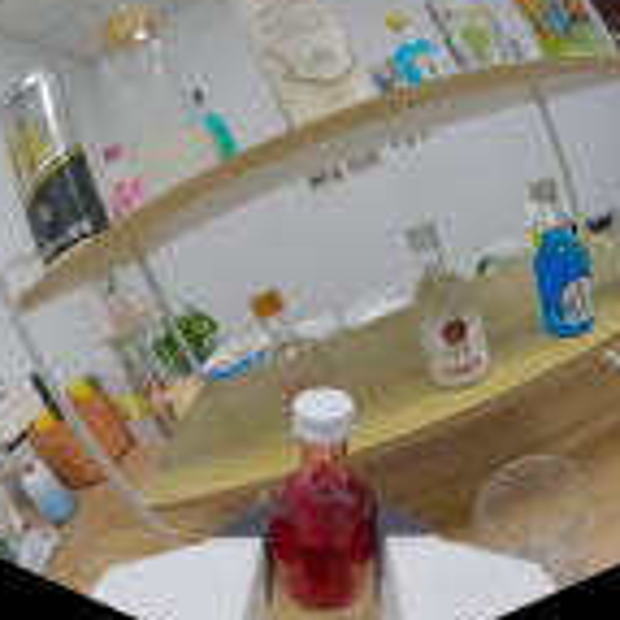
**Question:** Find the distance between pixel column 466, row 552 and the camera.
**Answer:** Looks like 74 millimetres.

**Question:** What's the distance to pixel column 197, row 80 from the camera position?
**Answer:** The camera is 1751 millimetres from pixel column 197, row 80.

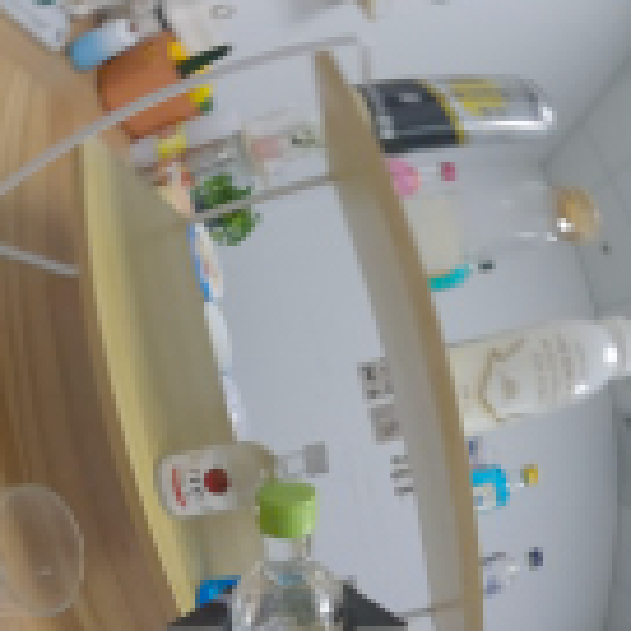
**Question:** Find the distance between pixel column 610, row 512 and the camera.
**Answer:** Looks like 1782 millimetres.

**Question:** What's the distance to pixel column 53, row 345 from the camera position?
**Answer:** The camera is 358 millimetres from pixel column 53, row 345.

